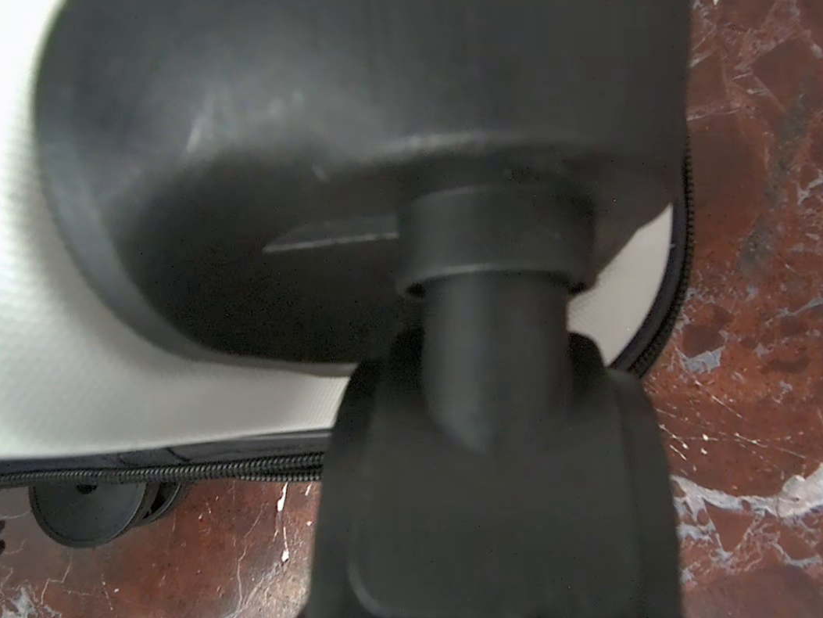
am i left of the corner housing near [366, 106] no
Need the vertical delta between the gripper's pointing axis and the corner housing near [366, 106] in end-effector coordinates. 3.0 in up
